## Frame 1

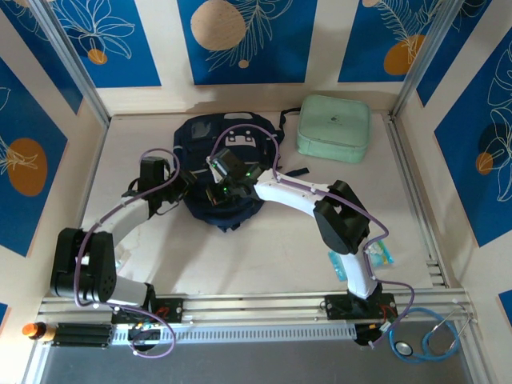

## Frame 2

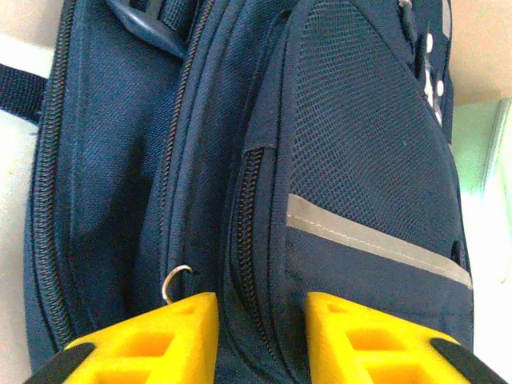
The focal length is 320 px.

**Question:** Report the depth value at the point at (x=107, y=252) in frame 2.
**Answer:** 124 mm.

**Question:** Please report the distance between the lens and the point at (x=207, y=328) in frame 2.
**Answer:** 77 mm.

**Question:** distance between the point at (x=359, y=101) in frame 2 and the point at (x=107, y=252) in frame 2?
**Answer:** 133 mm.

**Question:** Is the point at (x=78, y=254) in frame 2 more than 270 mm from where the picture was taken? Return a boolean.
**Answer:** False

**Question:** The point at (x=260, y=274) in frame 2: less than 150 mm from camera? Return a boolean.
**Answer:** True

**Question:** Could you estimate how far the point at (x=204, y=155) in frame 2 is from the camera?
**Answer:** 111 mm.

